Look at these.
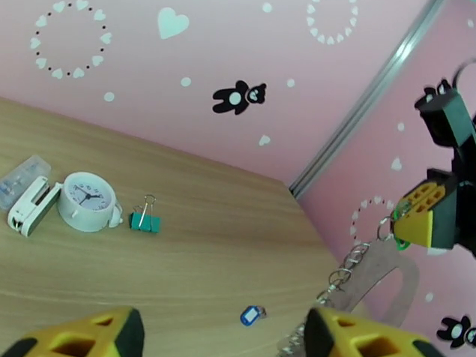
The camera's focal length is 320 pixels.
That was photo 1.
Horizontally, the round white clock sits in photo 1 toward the left.
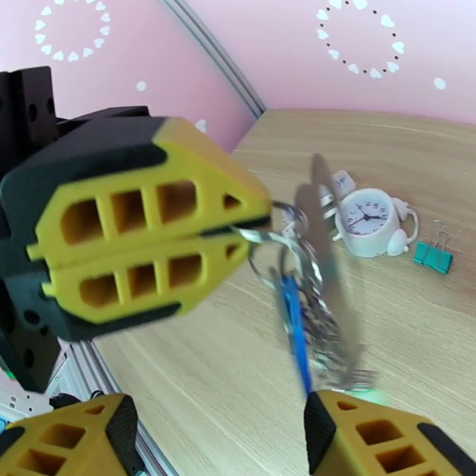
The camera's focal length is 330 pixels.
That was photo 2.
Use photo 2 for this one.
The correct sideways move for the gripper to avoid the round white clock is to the left.
